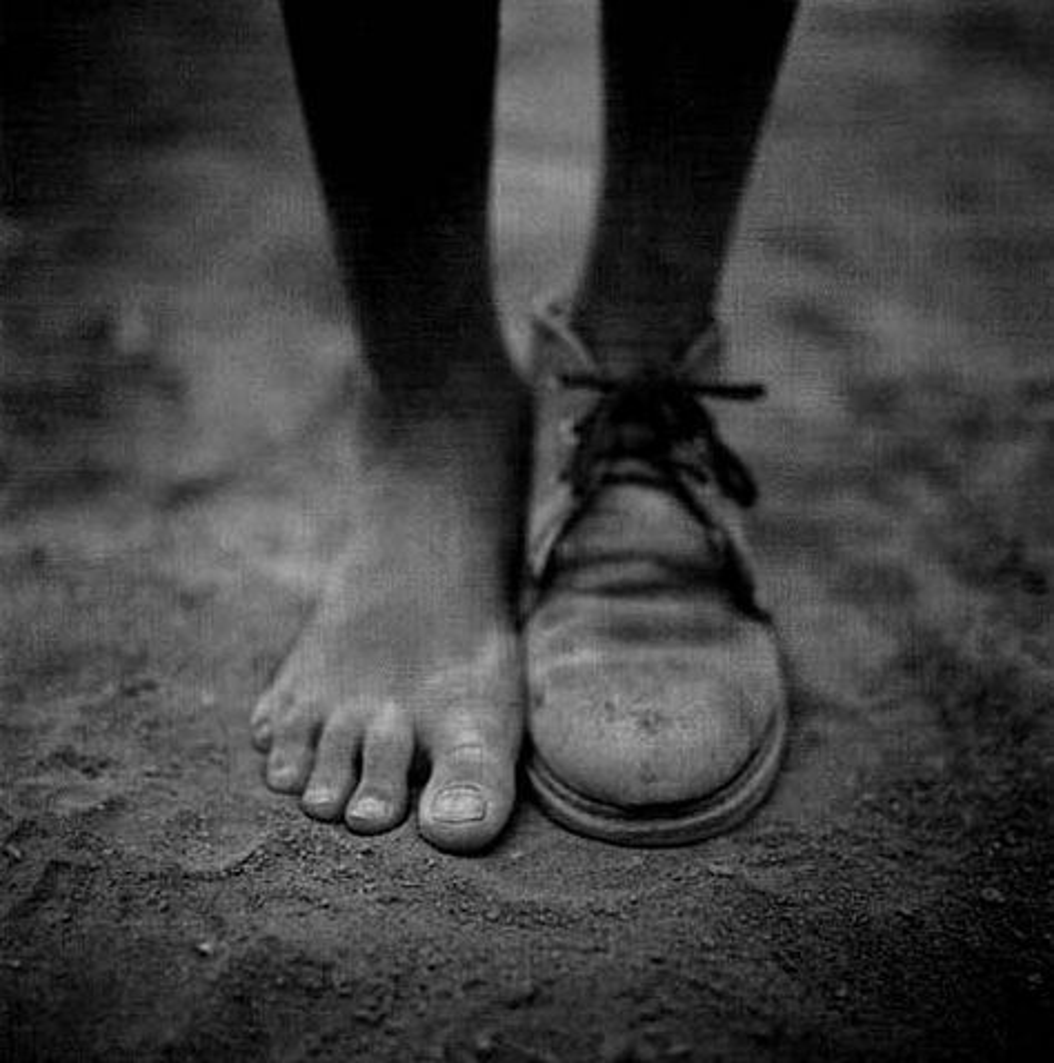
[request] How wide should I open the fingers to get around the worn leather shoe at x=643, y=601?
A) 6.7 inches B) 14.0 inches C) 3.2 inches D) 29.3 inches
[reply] C
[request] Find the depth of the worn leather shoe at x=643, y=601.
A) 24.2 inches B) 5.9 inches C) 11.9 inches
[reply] A
